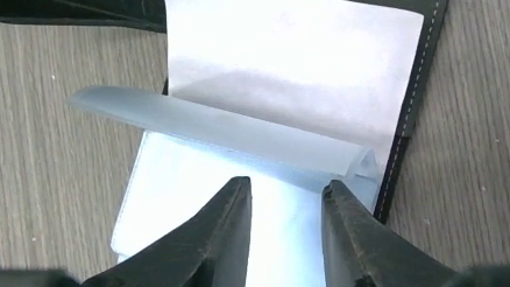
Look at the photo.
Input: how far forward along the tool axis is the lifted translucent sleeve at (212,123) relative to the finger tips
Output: 3.8 cm
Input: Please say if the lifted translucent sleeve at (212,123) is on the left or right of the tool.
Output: left
